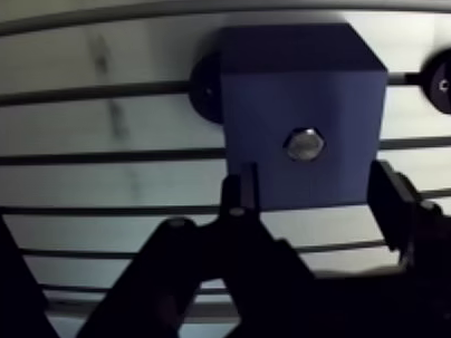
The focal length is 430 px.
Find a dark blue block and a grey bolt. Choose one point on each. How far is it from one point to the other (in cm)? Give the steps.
Dark blue block: at (304, 71), depth ≈ 18.3 cm
Grey bolt: at (304, 145), depth ≈ 19.9 cm
Difference across the image ≈ 3.2 cm
Depth difference = 19.9 − 18.3 = 1.6 cm
Total distance = √(difference across the image² + depth difference²) = √(3.2² + 1.6²) = 3.6 cm
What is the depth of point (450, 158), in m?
0.294
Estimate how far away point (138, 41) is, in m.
0.244
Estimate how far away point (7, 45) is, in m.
0.240
